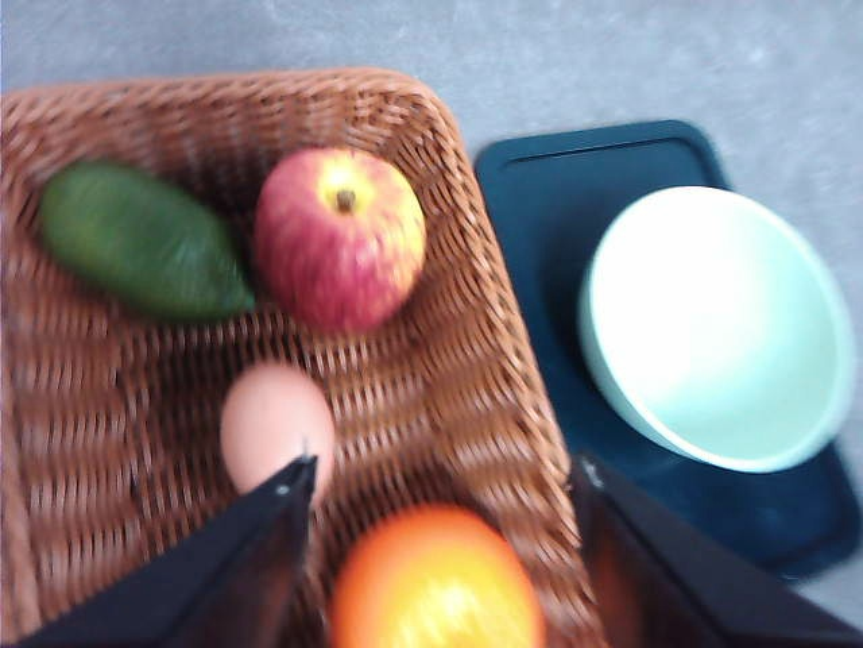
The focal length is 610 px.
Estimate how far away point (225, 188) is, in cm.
29.3
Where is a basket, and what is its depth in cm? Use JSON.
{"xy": [112, 392], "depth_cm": 25.5}
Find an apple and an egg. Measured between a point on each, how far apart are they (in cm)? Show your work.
Apple: at (340, 223), depth ~ 23.2 cm
Egg: at (277, 419), depth ~ 23.7 cm
Offset in the image plane ~ 7.9 cm
Depth offset = 23.7 - 23.2 = 0.5 cm
Total distance = sqrt(offset in the image plane**2 + depth offset**2) = sqrt(7.9**2 + 0.5**2) = 7.9 cm
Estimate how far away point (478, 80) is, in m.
0.370
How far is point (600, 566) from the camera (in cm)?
10.9
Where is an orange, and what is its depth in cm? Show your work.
Location: (433, 579)
Opposite edges: (339, 576), (526, 576)
Span in the image = 526 - 339 = 187 px
Real span ~ 7.0 cm
Distance from the camera = focal length * real span / span in the image = 610 * 7.0 / 187 = 22.8 cm
